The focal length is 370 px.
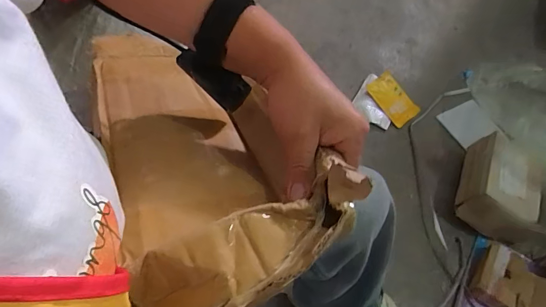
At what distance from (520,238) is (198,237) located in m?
0.913

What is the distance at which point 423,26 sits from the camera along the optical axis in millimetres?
1241

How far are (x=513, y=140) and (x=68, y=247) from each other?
3.424 ft

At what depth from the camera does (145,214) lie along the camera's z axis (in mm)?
258

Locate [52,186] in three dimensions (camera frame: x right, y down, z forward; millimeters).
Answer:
(-98, 14, 163)

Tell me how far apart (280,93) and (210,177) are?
3.49 inches

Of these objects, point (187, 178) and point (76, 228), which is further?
point (187, 178)

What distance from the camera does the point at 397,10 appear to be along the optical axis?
4.141ft

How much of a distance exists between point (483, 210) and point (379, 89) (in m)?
0.445

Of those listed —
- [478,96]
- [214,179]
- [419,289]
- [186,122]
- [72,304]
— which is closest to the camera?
[72,304]

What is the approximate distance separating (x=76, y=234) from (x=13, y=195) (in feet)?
0.120

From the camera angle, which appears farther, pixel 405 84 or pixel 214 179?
pixel 405 84

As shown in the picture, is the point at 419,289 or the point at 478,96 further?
the point at 478,96

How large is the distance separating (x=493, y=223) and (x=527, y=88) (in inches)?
22.75

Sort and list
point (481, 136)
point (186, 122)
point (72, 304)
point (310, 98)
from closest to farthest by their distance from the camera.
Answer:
point (72, 304) < point (310, 98) < point (186, 122) < point (481, 136)

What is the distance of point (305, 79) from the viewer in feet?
0.884

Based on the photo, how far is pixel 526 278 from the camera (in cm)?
83.6

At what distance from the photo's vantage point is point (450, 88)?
1.171m

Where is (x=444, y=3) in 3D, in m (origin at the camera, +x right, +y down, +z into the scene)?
(0.606, -0.531, 1.304)

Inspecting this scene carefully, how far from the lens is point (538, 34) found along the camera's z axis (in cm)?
132.8

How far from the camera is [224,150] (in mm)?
332

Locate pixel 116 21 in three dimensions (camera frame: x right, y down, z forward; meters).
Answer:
(-0.265, -0.224, 0.627)

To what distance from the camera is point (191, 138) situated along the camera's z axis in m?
0.337
